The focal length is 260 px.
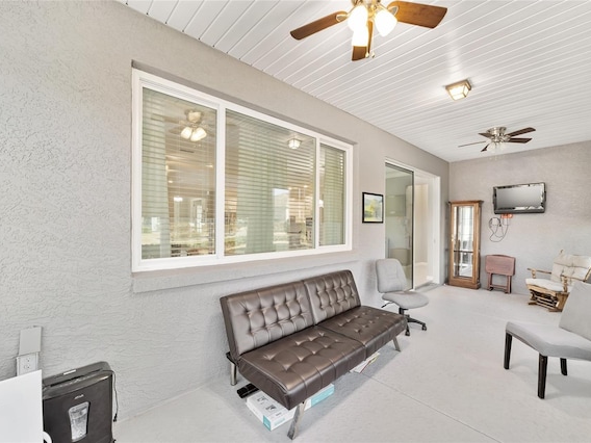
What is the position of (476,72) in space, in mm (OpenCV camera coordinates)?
(1725, -1423, 2461)

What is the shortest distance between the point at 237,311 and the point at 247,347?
29 centimetres

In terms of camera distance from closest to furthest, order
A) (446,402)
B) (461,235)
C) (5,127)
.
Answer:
(5,127) → (446,402) → (461,235)

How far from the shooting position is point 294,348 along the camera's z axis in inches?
83.1

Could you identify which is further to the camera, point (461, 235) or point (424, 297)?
point (461, 235)

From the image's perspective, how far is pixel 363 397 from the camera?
2092mm

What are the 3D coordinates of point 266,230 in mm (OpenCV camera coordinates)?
(-302, 96, 2836)

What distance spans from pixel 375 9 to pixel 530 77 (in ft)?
7.07

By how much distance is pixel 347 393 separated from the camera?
7.06 ft

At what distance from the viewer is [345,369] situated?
6.66 ft

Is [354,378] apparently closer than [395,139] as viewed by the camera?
Yes

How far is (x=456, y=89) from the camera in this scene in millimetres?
2681

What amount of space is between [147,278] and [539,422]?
2.94 meters

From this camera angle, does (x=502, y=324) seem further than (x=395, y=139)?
No

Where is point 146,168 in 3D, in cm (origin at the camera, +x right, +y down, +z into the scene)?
(-116, -41, 210)

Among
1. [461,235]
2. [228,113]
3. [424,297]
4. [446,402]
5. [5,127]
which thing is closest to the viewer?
[5,127]

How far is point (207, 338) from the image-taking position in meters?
2.25

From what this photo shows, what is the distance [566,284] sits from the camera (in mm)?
4074

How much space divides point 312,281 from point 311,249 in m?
0.56

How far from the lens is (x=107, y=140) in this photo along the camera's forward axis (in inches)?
71.0

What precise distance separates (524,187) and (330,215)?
4.40 metres

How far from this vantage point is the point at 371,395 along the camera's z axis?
6.94 feet

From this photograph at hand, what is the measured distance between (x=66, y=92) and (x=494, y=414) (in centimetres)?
362
